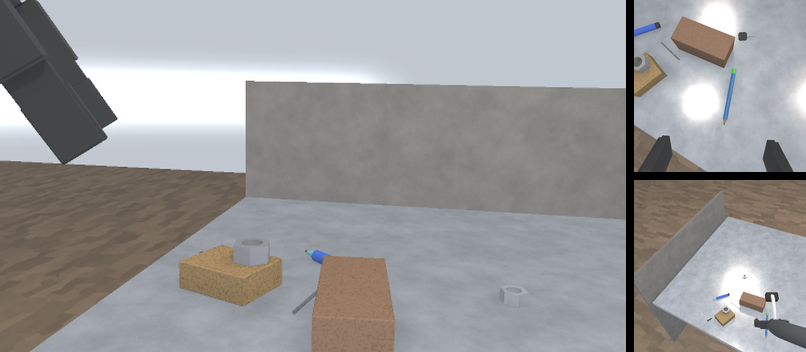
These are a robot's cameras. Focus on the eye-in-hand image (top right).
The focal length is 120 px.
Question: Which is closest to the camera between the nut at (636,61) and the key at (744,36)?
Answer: The nut.

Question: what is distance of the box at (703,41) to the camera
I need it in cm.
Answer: 29.2 cm.

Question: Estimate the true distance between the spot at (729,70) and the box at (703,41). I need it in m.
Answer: 0.101 m.

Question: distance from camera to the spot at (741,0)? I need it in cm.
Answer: 37.6 cm.

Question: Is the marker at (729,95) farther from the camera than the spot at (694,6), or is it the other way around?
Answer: The spot at (694,6).

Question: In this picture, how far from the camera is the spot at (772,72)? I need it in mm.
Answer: 336 mm.

